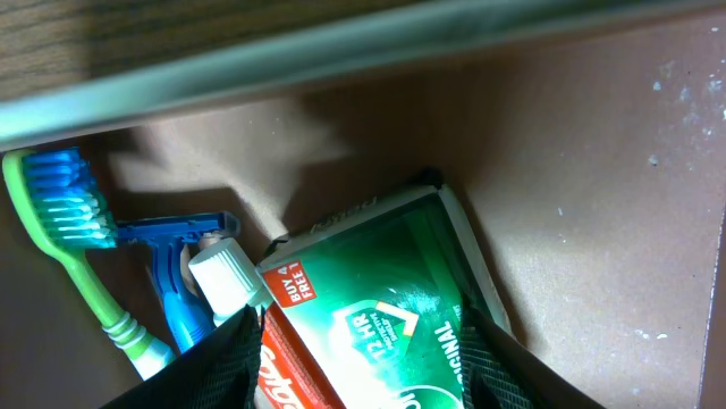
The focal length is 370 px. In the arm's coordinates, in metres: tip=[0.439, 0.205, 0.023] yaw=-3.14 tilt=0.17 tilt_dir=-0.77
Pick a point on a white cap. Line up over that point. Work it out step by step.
White cap: pixel (227, 278)
Spot straight below the gripper: (359, 332)
Offset right in the image ≈ -0.041 m
Offset up in the image ≈ 0.006 m
Image right, in the arm's axes = (cos(yaw), sin(yaw)) = (cos(-3.14), sin(-3.14)) = (-1.000, -0.002)
Image up, in the arm's axes = (-sin(yaw), cos(yaw)) = (0.002, -1.000)
Move = offset right × image right + offset up × image up = -0.041 × (-1.000, -0.002) + 0.006 × (0.002, -1.000) = (0.041, -0.006) m
Target = tip + move = (0.439, 0.205) + (0.041, -0.006) = (0.480, 0.199) m
Length of the move = √(0.041² + (-0.006)²) = 0.041 m
Lined up to begin with (within 0.02 m)? 0.041 ≥ 0.02, so no
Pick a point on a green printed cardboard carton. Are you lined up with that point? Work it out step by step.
Green printed cardboard carton: pixel (374, 295)
Spot straight below the gripper: (359, 332)
Offset right in the image ≈ 0.004 m
Offset up in the image ≈ 0.011 m
Image right, in the arm's axes = (cos(yaw), sin(yaw)) = (cos(-3.14), sin(-3.14)) = (-1.000, -0.002)
Image up, in the arm's axes = (-sin(yaw), cos(yaw)) = (0.002, -1.000)
Move = offset right × image right + offset up × image up = 0.004 × (-1.000, -0.002) + 0.011 × (0.002, -1.000) = (-0.004, -0.011) m
Target = tip + move = (0.439, 0.205) + (-0.004, -0.011) = (0.435, 0.194) m
Length of the move = √((-0.004)² + (-0.011)²) = 0.012 m
Lined up (within 0.02 m)? 0.012 < 0.02, so yes
